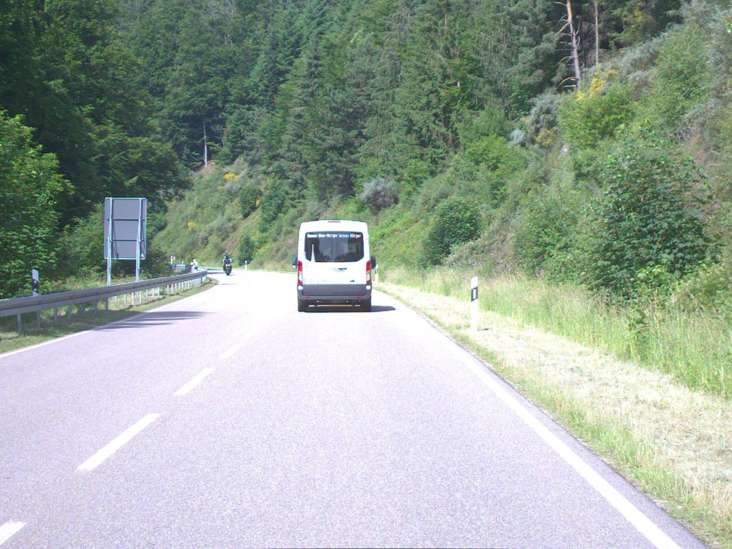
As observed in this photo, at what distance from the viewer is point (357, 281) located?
4101cm

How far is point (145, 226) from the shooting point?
189 feet

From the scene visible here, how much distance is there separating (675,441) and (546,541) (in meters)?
3.81

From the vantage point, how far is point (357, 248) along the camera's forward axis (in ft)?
135

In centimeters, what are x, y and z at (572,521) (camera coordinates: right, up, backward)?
(118, -140, -898)

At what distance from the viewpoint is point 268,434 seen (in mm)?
13303

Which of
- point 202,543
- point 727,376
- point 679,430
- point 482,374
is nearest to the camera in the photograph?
point 202,543

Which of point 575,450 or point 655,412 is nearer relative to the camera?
point 575,450

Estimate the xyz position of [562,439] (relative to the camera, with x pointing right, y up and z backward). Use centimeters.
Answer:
(164, -137, -1310)

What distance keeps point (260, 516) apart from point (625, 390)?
29.4ft

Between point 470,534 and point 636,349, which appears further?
point 636,349

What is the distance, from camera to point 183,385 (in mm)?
18315

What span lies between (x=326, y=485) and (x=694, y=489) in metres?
2.39

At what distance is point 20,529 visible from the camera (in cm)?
866

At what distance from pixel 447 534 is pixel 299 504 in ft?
4.33

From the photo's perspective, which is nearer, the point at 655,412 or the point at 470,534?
the point at 470,534

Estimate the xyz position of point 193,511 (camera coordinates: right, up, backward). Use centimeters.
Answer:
(-103, -140, -935)

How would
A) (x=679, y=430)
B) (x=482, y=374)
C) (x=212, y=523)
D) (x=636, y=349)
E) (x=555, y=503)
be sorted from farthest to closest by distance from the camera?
(x=636, y=349) > (x=482, y=374) > (x=679, y=430) > (x=555, y=503) > (x=212, y=523)

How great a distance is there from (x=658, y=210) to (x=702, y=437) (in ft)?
60.5

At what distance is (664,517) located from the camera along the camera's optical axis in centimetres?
924

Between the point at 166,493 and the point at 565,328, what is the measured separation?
20230mm

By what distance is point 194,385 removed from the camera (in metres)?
18.3

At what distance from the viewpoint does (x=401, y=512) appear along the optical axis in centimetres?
939
